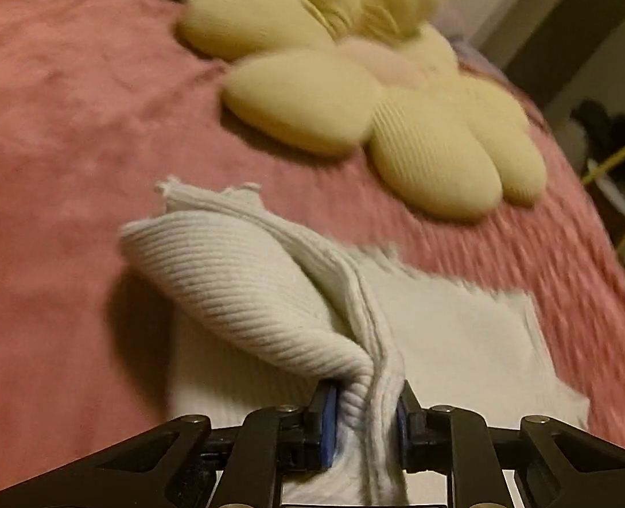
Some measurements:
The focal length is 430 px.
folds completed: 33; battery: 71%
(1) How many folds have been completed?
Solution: 33 folds have been completed.
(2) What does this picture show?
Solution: A black gripper is pinching a white ribbed cloth above a pink, soft-looking surface.
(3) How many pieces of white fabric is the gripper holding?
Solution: It is holding one piece of white fabric.
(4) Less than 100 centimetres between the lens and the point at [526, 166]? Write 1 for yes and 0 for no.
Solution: 1
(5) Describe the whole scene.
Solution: A black two-fingered gripper holds a bunched-up fold of white ribbed fabric, while the rest of the fabric lies on a pink cover. Behind it sits a plush yellow item with rounded, petal-like lobes. The top right corner is dim and blurry, with some dark items and a thin yellow strip.
